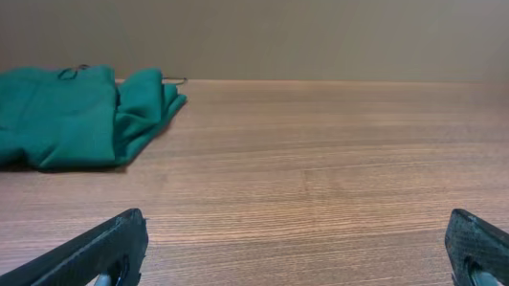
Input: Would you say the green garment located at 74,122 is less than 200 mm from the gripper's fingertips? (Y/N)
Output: N
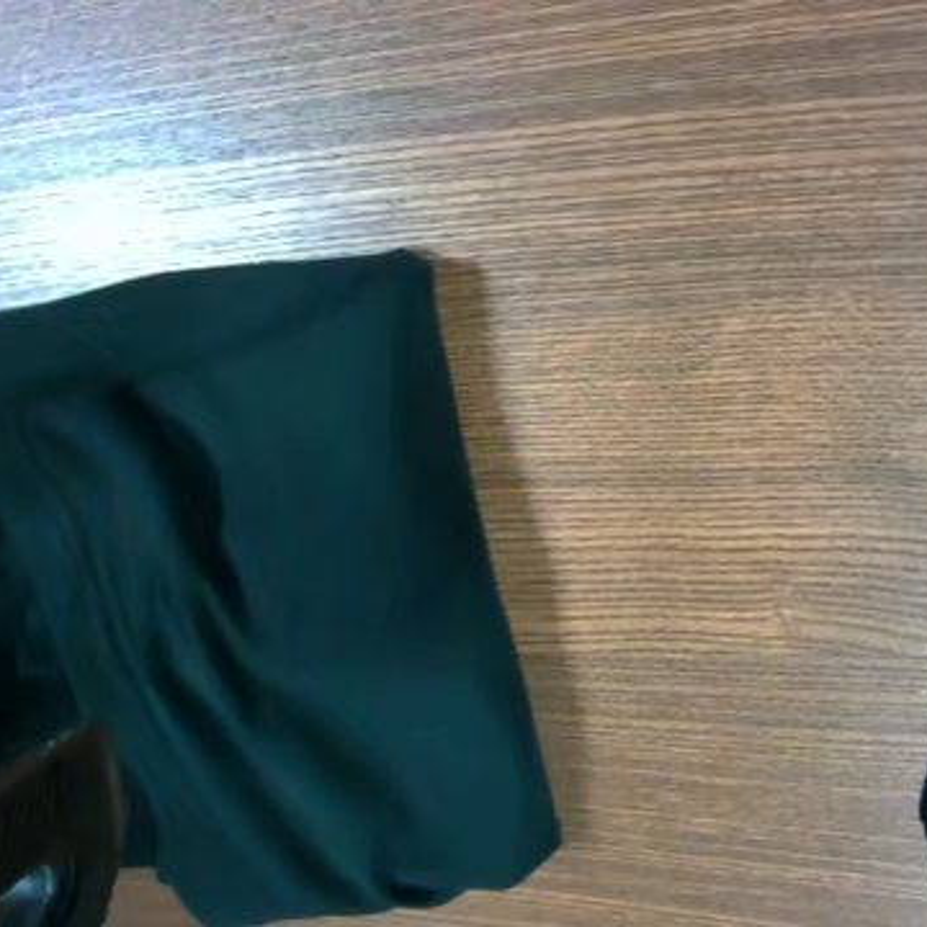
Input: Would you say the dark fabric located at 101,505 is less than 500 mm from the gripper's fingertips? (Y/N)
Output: Y
